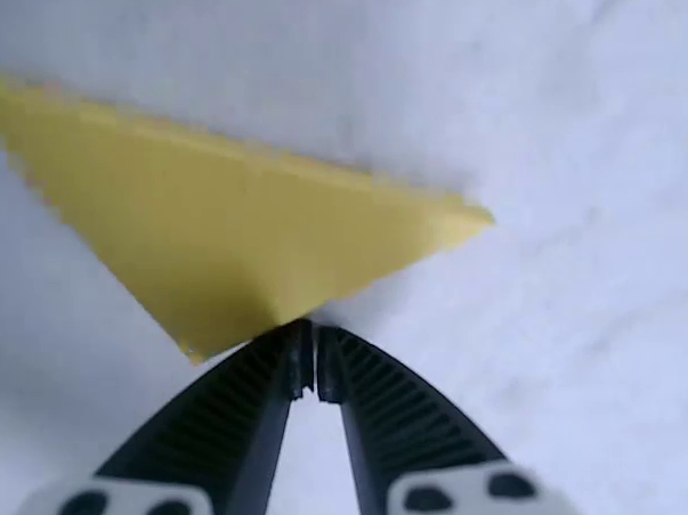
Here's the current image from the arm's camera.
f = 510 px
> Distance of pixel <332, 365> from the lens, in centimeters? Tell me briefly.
Measured from the camera, pixel <332, 365> is 11 cm away.
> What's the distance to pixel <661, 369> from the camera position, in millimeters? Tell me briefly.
The distance from the camera to pixel <661, 369> is 120 mm.
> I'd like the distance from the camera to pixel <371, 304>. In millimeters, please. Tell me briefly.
In this image, the depth of pixel <371, 304> is roughly 115 mm.
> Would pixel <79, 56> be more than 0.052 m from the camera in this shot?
yep
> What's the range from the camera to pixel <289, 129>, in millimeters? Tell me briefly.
Pixel <289, 129> appears at a camera distance of 97 mm.
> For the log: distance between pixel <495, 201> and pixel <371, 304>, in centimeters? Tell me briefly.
The straight-line distance between pixel <495, 201> and pixel <371, 304> is 3 cm.
